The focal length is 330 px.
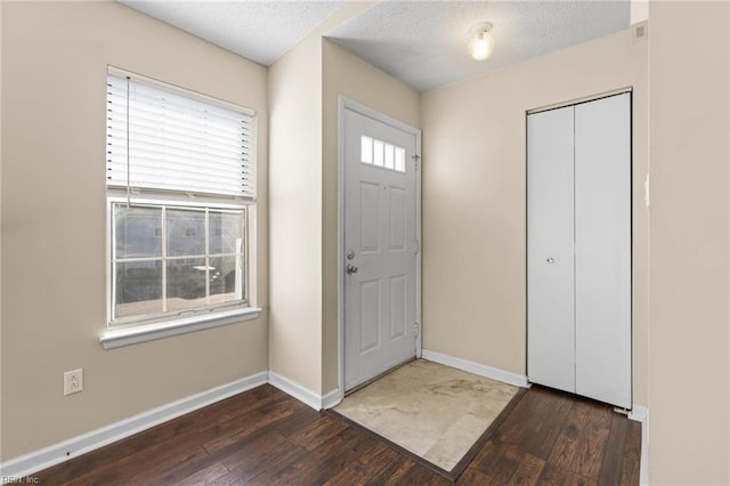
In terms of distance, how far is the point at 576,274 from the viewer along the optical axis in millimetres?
2379

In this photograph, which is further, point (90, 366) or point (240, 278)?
point (240, 278)

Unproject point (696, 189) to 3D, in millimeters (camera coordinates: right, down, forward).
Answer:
(340, -54, 337)

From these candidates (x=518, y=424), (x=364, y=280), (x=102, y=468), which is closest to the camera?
(x=102, y=468)

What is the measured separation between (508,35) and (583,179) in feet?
3.70

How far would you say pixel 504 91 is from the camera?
265cm

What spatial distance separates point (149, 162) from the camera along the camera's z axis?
6.92 feet

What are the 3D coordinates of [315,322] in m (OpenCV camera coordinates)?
(-0.35, 0.56, 2.31)

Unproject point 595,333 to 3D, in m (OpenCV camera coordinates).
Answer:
(1.62, 0.64, 2.30)

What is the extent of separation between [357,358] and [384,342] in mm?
339

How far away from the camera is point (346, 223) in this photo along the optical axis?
246 cm

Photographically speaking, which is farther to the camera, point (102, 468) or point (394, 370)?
point (394, 370)

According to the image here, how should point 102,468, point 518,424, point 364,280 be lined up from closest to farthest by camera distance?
point 102,468 < point 518,424 < point 364,280

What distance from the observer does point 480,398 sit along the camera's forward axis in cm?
238

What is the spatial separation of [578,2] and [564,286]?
5.95 ft

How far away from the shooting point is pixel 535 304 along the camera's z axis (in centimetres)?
255

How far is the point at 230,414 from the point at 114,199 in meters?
1.56

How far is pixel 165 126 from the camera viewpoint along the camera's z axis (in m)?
2.19

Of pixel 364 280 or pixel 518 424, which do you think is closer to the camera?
pixel 518 424

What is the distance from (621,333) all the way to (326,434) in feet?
6.68

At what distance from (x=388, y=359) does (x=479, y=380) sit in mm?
760

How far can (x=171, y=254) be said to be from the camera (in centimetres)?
224

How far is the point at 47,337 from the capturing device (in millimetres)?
1727
